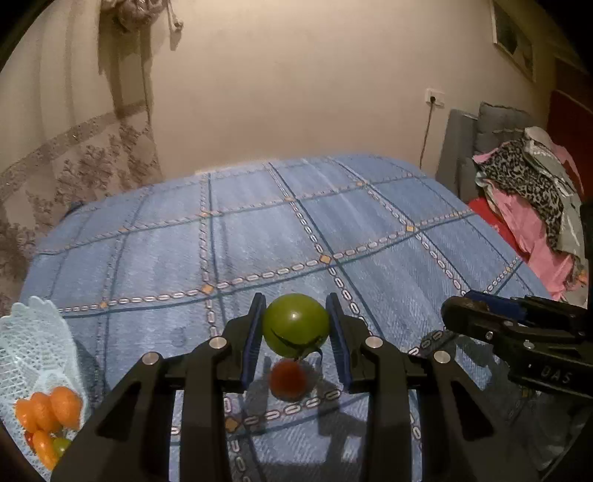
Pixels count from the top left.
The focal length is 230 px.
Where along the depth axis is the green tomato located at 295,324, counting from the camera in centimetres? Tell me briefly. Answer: 10.0 centimeters.
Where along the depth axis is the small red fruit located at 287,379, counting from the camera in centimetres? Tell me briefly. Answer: 13.2 centimeters.
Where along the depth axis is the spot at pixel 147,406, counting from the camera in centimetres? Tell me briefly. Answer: 4.3 centimeters.
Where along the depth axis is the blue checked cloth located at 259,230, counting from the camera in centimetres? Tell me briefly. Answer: 28.0 centimeters.
